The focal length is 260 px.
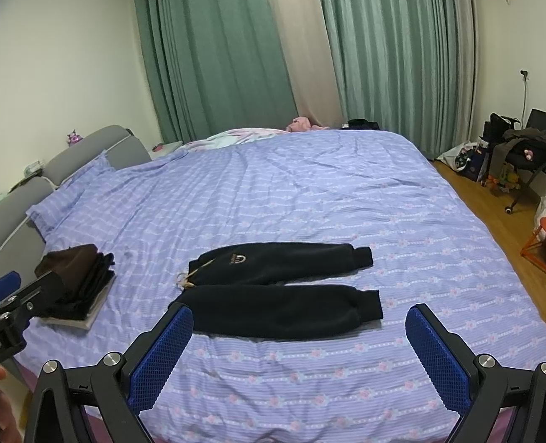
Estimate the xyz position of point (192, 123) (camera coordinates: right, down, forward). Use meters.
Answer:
(-0.828, -0.981, 2.374)

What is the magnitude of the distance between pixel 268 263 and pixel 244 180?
22.12 inches

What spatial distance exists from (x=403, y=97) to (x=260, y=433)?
2512 millimetres

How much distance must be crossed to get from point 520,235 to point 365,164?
4.400ft

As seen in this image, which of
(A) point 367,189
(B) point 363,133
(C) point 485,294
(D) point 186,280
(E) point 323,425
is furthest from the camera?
(B) point 363,133

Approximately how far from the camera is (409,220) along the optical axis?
72.2 centimetres

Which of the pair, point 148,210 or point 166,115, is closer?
point 148,210

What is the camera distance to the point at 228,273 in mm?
637

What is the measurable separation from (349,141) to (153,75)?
2116mm

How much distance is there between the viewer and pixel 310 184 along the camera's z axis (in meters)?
0.994

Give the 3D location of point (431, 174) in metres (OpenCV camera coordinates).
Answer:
(0.693, -0.215, 0.963)

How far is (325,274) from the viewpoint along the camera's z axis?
60.8 centimetres

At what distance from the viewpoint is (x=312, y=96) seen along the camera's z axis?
6.917 feet

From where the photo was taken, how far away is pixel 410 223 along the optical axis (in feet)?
2.327

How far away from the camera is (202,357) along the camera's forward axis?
18.86 inches

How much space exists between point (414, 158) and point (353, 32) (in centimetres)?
142.3

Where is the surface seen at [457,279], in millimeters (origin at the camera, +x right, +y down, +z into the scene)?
(449, 143, 503)

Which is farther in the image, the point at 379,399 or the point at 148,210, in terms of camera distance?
the point at 148,210

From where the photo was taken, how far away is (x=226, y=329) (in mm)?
522

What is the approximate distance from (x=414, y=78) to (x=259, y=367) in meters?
2.453

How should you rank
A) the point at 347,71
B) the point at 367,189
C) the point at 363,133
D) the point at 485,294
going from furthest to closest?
1. the point at 347,71
2. the point at 363,133
3. the point at 367,189
4. the point at 485,294

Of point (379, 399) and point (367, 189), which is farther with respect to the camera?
point (367, 189)

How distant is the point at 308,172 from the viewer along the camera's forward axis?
1.088m
